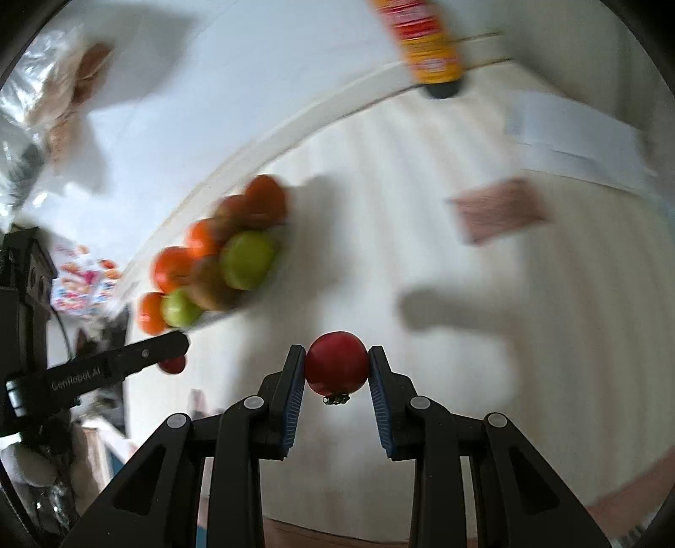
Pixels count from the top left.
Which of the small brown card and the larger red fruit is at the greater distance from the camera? It's the small brown card.
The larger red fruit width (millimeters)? Something like 31 mm.
